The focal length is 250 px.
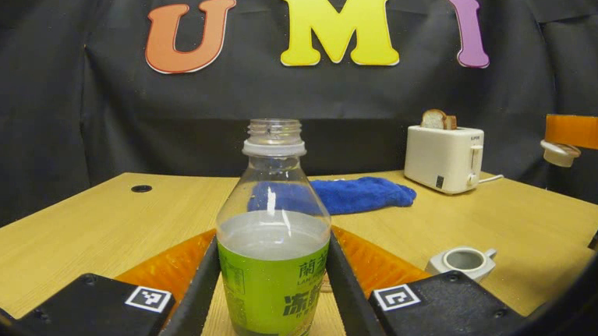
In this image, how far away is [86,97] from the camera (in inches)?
20.42

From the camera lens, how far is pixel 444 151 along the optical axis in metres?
0.48

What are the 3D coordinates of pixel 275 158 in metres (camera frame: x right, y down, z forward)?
(-0.010, -0.005, 0.111)

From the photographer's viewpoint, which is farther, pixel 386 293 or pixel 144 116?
pixel 144 116

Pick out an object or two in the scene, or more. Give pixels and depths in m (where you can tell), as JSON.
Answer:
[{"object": "water bottle", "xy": [274, 251]}, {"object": "table", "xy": [100, 228], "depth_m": 0.287}, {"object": "teapot", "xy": [463, 261]}]

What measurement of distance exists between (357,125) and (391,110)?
108mm

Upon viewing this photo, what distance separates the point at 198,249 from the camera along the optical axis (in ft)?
0.39

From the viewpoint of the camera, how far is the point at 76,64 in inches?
17.89

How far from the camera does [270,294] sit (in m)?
0.11

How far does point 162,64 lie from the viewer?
1.788 ft

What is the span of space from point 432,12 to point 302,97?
21.14 inches

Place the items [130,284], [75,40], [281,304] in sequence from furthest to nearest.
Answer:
[75,40], [281,304], [130,284]

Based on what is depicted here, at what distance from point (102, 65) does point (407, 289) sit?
34.01 inches

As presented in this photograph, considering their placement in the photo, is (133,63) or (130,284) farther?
(133,63)

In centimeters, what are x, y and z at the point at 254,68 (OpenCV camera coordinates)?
(-10.9, -28.2, 56.2)

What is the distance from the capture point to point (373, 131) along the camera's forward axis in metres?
0.63

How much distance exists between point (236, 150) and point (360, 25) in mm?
507

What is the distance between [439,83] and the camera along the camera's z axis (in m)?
0.60
